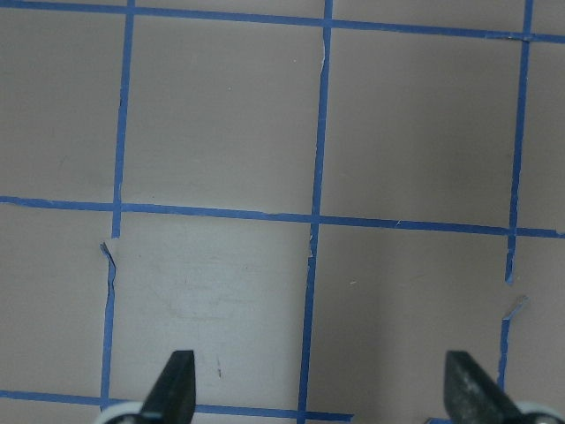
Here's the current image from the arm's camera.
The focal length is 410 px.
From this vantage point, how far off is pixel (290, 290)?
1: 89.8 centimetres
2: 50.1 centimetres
2: 50.1 centimetres
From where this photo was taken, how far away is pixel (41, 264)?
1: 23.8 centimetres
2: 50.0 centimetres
2: 50.0 centimetres
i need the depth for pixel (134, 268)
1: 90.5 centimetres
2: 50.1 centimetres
2: 50.1 centimetres
